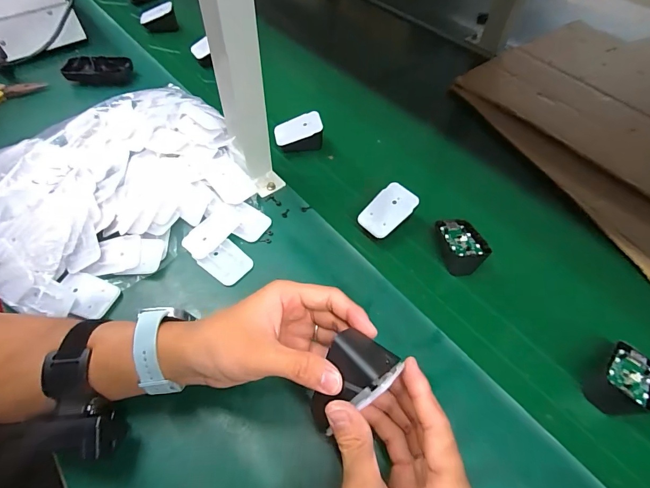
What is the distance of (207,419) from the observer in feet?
1.079

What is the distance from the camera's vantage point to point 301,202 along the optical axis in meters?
0.474

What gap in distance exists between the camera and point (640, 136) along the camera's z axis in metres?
0.541

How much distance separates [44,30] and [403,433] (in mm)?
850

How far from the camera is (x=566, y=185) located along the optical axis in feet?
1.650

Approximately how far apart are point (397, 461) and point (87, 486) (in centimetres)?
25.4

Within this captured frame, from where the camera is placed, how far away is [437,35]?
764 millimetres

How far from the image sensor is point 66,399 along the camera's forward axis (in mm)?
283

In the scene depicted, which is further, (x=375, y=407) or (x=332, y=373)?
(x=375, y=407)

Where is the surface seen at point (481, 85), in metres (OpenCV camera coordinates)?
(0.267, -0.272, 0.643)

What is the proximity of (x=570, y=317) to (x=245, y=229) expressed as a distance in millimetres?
376

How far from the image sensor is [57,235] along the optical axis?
0.383 meters

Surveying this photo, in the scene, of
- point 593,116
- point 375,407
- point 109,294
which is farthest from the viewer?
point 593,116

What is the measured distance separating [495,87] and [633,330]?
0.425 metres

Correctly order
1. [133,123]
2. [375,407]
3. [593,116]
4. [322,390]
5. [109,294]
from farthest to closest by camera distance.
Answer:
[593,116] → [133,123] → [109,294] → [375,407] → [322,390]

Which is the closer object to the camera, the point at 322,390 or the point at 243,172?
the point at 322,390

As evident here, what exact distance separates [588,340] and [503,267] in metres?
0.109

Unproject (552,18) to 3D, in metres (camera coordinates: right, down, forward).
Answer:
(0.458, -0.456, 0.763)

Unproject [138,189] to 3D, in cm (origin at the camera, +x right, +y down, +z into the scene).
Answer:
(-23.7, -6.9, 45.3)

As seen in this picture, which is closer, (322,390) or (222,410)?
(322,390)

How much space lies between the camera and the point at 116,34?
0.712m

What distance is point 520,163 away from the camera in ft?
1.771

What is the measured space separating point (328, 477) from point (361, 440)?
10.8cm
